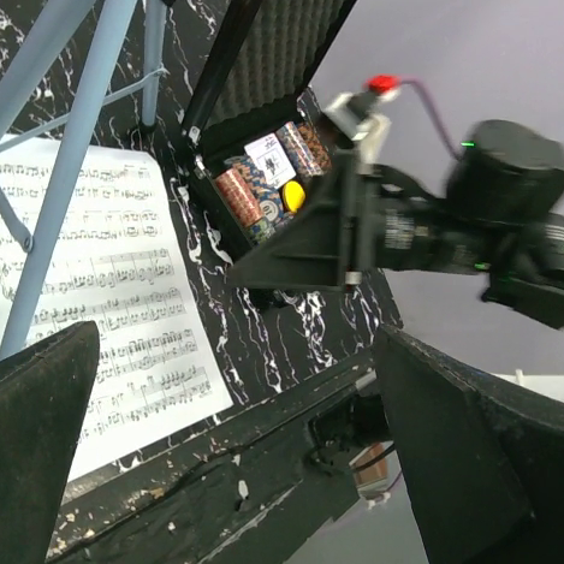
<question>If a sonar at the camera pinged, whose echo would come back first, the page at x=118, y=269 or the stand leg at x=59, y=179?</question>
<answer>the stand leg</answer>
<question>Would tapping the page at x=118, y=269 from the right move it closer to the middle of the image?</question>
<answer>no</answer>
<question>If the robot must leave behind whichever item appears nearer the bottom of the photo, which of the stand leg at x=59, y=179 or the page at x=118, y=269 does it take?</question>
<answer>the stand leg</answer>
<question>Compared with the stand leg at x=59, y=179, does the page at x=118, y=269 need the focus ring turned more toward minimum focus?</question>
<answer>no</answer>
<question>If the photo were rotated 90 degrees clockwise, which would be further left: the page at x=118, y=269 or the stand leg at x=59, y=179?</question>
<answer>the page</answer>
<question>Within the frame, could more equal-width items be lined up side by side to the left of the stand leg at x=59, y=179 than to its right?</question>
<answer>no</answer>
